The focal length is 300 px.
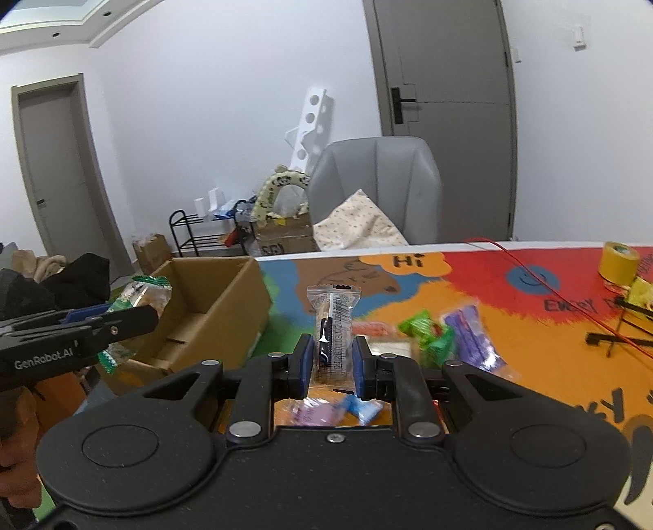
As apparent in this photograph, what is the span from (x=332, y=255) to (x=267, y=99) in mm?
1644

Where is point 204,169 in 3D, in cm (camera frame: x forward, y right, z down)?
(206.2, -98.4, -75.3)

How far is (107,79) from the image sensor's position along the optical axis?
173.0 cm

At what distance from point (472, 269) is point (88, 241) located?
2918 millimetres

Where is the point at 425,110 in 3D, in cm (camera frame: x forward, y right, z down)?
(163.0, 54.7, -97.0)

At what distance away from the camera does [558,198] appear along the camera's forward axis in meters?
1.178

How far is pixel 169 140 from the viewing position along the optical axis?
1985 millimetres

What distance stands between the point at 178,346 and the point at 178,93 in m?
2.209

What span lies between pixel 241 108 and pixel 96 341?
208.7cm

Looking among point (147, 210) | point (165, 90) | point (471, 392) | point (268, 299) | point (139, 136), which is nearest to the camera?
point (471, 392)

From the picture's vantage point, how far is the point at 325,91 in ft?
5.362

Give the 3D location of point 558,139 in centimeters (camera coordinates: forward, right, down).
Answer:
(106.2, 105.6, -61.5)

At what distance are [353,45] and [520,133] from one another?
1159 millimetres

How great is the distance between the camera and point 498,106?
1.504 m

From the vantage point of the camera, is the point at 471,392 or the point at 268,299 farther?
the point at 268,299

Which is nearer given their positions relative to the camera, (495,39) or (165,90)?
(495,39)

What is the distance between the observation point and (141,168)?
84.26 inches

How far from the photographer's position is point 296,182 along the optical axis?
1.632m

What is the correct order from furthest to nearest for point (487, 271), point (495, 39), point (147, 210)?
point (147, 210) > point (495, 39) > point (487, 271)

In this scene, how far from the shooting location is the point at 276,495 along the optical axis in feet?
0.129

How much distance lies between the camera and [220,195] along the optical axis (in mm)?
2090

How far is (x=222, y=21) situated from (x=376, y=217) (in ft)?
6.075

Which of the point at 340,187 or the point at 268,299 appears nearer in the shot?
the point at 268,299
